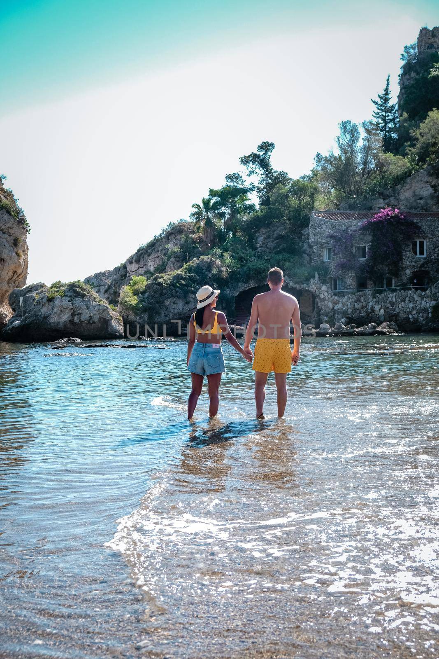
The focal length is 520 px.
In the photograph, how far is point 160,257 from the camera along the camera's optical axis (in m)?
58.4

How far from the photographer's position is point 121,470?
4.69 m

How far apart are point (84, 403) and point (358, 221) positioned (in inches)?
1292

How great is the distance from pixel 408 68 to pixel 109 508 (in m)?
64.7

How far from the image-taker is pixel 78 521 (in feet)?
11.2

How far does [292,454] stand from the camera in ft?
16.5

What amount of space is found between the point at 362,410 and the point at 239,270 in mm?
35595

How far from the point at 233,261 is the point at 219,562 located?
4090 centimetres

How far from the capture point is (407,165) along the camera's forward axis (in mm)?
44094

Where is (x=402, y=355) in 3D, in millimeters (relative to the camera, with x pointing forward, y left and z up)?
(16844, -5977, -853)

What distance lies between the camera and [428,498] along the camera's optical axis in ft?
11.7

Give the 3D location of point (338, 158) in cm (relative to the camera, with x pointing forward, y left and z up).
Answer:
(4878, -1124, 1612)

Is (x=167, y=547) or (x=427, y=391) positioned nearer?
(x=167, y=547)

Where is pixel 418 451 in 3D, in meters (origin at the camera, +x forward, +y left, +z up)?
(4.88, -1.88, -1.15)

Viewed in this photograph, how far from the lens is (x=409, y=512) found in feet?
10.8

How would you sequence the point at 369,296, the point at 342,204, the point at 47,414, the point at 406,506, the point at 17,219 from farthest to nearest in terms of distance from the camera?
1. the point at 342,204
2. the point at 369,296
3. the point at 17,219
4. the point at 47,414
5. the point at 406,506

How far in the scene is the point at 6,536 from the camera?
318 centimetres

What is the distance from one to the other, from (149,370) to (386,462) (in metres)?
11.0

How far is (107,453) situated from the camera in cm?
530

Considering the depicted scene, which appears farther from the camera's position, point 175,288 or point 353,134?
point 353,134

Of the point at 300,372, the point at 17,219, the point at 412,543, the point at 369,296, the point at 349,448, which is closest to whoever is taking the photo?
the point at 412,543

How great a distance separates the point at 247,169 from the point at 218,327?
47.1m

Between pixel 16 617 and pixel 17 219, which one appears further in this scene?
pixel 17 219
